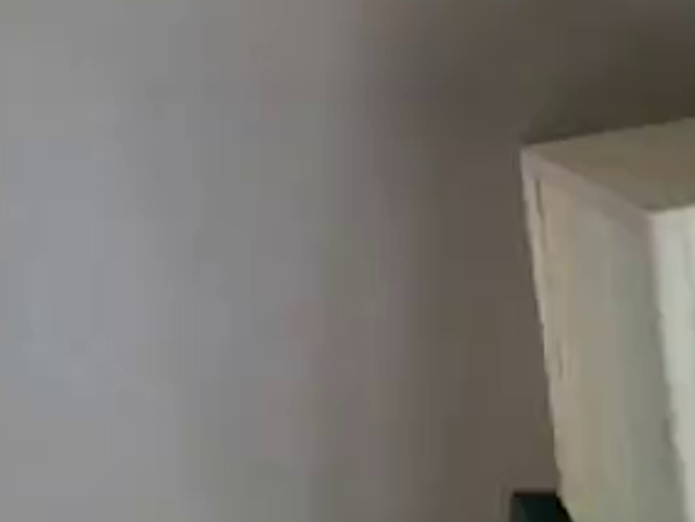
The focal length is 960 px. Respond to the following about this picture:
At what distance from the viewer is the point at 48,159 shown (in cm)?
55.5

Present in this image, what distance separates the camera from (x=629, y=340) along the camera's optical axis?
429mm

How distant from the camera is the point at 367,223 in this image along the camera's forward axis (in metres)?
0.577

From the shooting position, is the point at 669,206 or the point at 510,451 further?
the point at 510,451

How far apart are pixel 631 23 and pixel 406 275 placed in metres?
0.197

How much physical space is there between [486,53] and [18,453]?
0.376 meters

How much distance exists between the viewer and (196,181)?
56.4 cm

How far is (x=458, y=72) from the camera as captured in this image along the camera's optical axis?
56.0 cm

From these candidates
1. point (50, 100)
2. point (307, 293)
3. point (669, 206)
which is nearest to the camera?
point (669, 206)

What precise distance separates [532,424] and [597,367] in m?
0.133

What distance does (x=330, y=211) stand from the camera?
57.3cm

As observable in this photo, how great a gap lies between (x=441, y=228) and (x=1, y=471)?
312 mm

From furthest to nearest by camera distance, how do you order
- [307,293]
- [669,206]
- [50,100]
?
1. [307,293]
2. [50,100]
3. [669,206]

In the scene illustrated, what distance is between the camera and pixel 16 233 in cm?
56.4

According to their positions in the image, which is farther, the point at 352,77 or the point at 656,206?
the point at 352,77

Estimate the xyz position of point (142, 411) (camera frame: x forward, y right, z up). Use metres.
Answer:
(0.594, -0.127, -0.093)

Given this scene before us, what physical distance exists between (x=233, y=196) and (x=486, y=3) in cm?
18.5

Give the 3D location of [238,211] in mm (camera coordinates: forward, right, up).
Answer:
(570, -65, 30)

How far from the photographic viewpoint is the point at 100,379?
0.588 metres

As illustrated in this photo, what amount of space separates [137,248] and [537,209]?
23.6 centimetres

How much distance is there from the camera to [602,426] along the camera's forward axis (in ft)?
1.634

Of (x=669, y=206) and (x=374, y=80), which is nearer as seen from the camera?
(x=669, y=206)

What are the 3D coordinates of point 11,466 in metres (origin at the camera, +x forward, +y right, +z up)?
(0.597, -0.211, -0.128)
